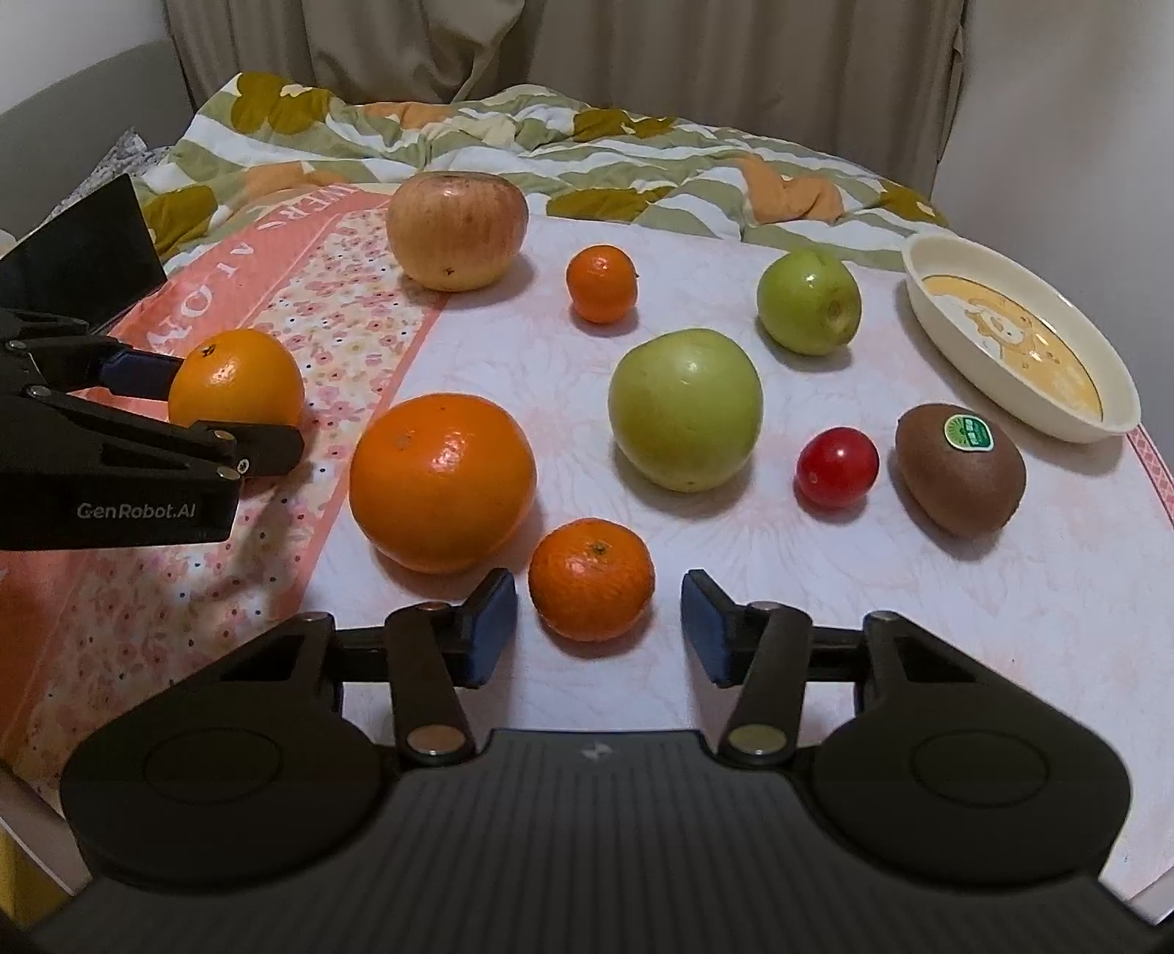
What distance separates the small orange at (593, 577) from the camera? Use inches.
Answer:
About 5.6 in.
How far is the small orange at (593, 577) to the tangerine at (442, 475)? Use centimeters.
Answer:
Looks like 5.0 cm.
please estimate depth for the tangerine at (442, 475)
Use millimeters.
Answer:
Depth: 147 mm.
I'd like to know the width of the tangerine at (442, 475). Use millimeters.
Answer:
Somewhere near 56 mm.
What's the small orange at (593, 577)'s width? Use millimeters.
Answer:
Close to 35 mm.
